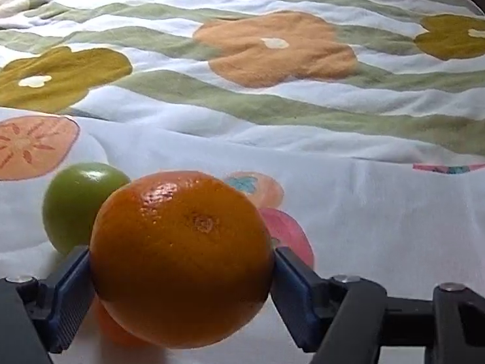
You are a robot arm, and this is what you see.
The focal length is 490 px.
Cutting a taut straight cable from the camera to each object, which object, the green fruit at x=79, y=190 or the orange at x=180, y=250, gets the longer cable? The green fruit
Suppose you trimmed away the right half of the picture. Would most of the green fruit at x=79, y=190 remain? Yes
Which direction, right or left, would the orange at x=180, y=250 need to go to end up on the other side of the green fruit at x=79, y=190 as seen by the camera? Left
